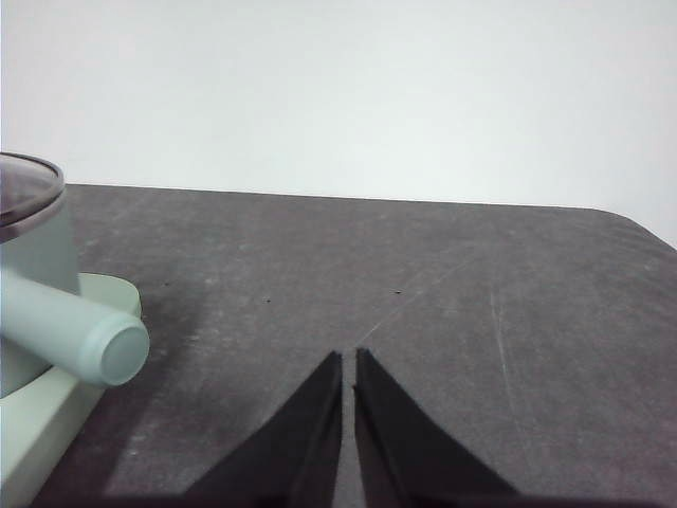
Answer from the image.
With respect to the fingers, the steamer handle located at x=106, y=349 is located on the left.
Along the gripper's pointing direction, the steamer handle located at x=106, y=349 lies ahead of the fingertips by 2.2in.
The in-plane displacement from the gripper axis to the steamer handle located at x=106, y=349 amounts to 3.7in to the left and 1.2in down.
